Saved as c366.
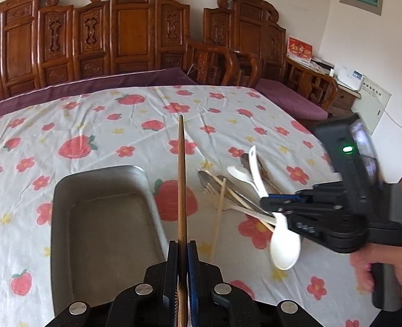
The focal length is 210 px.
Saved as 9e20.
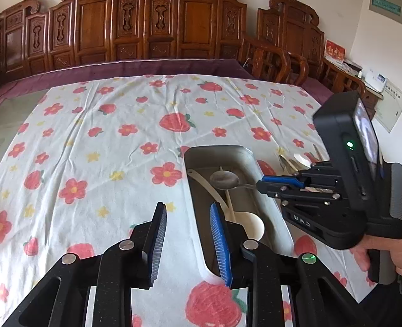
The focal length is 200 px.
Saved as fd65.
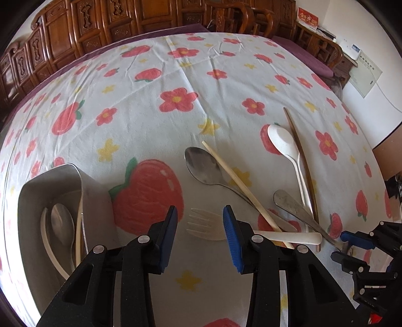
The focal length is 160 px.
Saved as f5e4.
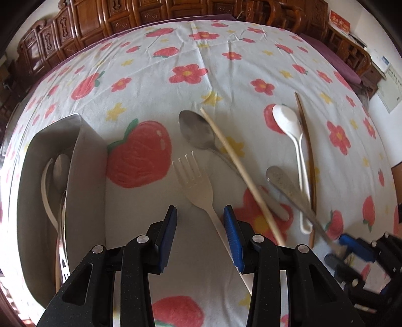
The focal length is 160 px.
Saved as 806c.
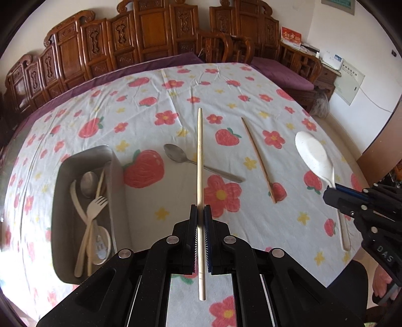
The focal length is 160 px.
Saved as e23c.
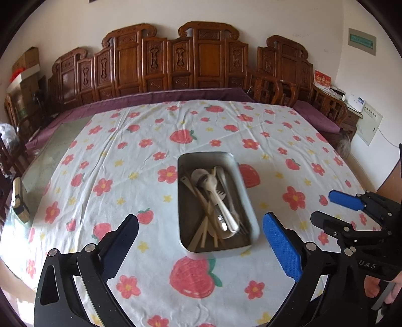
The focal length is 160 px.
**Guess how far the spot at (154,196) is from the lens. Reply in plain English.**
I'd say 31.3 centimetres.

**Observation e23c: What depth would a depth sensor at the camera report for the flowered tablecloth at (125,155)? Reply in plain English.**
40.1 centimetres, roughly.

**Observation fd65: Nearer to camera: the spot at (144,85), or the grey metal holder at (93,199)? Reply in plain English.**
Looks like the grey metal holder at (93,199).

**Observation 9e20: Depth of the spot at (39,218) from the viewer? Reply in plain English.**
The depth is 23.0 centimetres.

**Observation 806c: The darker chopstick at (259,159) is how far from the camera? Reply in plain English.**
Approximately 27.1 centimetres.

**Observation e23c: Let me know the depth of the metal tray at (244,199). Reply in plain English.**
Roughly 26.7 centimetres.

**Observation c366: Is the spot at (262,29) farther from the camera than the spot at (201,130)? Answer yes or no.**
Yes.

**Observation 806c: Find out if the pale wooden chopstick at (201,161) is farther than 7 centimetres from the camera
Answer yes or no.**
Yes.

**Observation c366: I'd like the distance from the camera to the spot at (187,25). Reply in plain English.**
The spot at (187,25) sits about 115.0 centimetres away.

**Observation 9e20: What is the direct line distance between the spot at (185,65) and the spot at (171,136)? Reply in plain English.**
My estimate is 81.6 centimetres.

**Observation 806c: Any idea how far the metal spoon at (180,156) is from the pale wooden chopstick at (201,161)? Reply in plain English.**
About 13.5 centimetres, straight-line.

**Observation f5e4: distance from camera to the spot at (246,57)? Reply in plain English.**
I'd say 21.1 centimetres.

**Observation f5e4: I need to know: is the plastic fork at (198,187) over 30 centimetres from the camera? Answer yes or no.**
No.

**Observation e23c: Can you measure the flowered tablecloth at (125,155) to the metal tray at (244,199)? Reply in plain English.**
Just about 33.5 centimetres.

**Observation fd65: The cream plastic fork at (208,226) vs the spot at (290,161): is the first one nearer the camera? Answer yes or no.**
Yes.

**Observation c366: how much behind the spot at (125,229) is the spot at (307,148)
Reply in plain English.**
Just about 26.4 centimetres.

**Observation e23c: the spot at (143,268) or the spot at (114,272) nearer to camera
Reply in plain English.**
The spot at (114,272), it seems.

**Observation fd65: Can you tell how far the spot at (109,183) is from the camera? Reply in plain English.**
The depth is 14.6 centimetres.

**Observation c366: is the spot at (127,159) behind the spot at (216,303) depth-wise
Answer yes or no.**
Yes.

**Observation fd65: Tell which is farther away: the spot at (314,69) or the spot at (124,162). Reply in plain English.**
It would be the spot at (314,69).

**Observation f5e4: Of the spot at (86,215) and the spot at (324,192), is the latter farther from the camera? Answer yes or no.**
Yes.

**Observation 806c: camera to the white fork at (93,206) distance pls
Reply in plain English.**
About 18.8 centimetres from the camera.

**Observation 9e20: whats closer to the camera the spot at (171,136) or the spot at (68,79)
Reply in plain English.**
Pretty sure it's the spot at (171,136).

